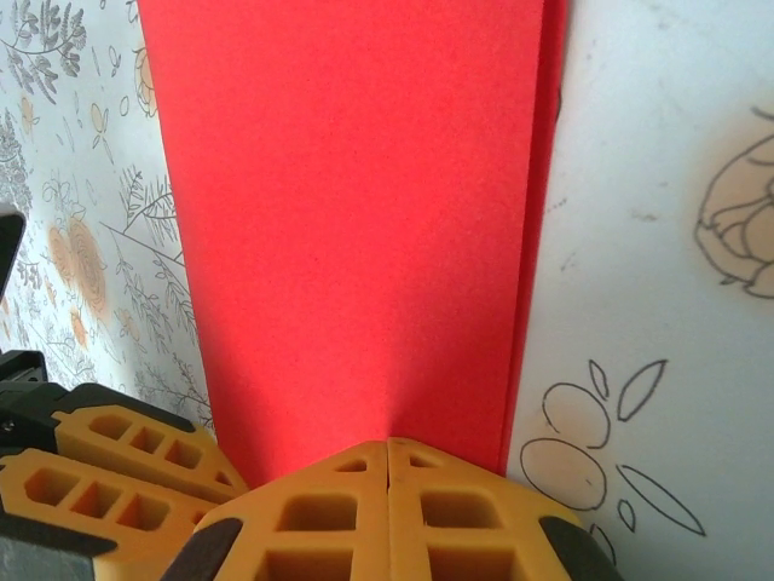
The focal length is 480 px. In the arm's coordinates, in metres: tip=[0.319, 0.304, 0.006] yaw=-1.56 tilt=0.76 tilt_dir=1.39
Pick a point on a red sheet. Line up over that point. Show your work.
Red sheet: at (347, 138)
Where the gripper would land: (393, 461)
Error right in the image ≈ -0.009 m
Error up in the image ≈ 0.061 m
Image right, in the arm's axes = (cos(yaw), sin(yaw)) = (cos(-1.56), sin(-1.56)) = (0.011, -1.000)
Image up, in the arm's axes = (-sin(yaw), cos(yaw)) = (1.000, 0.011)
Move = error right · image right + error up · image up = -0.009 · (0.011, -1.000) + 0.061 · (1.000, 0.011) = (0.061, 0.010) m
New position = tip + move = (0.319, 0.304) + (0.061, 0.010) = (0.380, 0.314) m
Length of the move = √(0.061² + 0.010²) = 0.062 m
Lined up before moving (within 0.02 m)? 0.062 ≥ 0.02, so no
